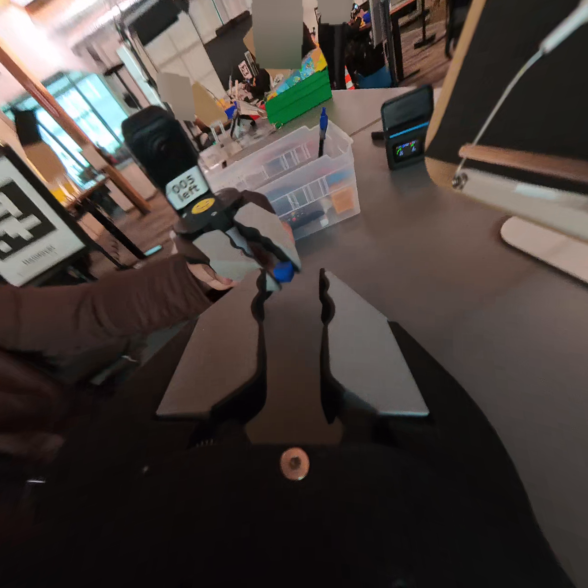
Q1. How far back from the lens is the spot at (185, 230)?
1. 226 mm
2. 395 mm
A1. 1. 226 mm

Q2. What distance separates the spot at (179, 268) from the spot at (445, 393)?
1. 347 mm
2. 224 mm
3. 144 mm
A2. 1. 347 mm

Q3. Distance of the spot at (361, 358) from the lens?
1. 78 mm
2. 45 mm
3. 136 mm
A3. 1. 78 mm

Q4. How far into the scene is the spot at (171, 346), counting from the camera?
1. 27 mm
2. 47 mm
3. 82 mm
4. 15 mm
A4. 3. 82 mm

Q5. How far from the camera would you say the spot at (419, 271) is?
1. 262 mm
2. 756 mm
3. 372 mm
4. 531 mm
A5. 1. 262 mm

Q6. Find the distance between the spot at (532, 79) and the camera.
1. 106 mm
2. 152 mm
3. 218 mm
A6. 2. 152 mm

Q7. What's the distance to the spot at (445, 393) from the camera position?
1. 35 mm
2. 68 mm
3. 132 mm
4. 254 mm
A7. 2. 68 mm

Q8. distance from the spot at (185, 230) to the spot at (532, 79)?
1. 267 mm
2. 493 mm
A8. 1. 267 mm

